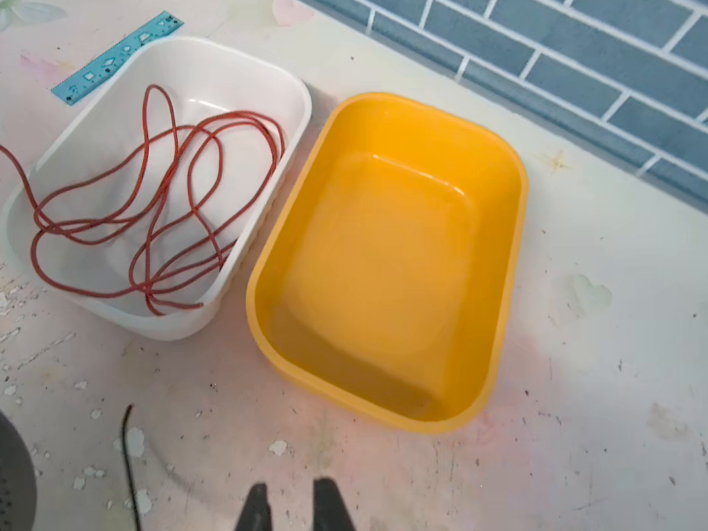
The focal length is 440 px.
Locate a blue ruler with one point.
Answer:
[115,57]

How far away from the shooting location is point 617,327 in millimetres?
408

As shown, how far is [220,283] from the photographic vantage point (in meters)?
0.28

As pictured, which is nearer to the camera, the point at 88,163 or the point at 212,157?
the point at 88,163

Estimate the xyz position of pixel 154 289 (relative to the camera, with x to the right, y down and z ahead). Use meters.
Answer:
(-0.149, 0.017, 0.313)

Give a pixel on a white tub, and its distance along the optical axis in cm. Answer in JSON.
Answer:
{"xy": [297, 109], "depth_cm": 38.3}

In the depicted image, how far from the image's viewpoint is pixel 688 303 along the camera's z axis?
43.3 cm

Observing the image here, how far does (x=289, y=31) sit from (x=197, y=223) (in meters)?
0.27

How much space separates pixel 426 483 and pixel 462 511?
27 millimetres

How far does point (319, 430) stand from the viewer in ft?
1.05

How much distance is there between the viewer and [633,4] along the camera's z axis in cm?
42.2

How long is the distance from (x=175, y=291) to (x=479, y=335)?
0.23m

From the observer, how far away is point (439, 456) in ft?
1.08

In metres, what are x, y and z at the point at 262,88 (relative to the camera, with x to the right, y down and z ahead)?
(-0.087, -0.153, 0.399)

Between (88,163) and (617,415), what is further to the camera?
(617,415)

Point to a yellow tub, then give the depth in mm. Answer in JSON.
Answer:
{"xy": [383, 259], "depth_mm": 387}

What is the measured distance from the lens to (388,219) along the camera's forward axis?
406 millimetres

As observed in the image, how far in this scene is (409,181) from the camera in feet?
1.41

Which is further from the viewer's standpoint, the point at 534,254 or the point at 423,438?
the point at 534,254

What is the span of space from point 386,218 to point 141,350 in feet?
0.75
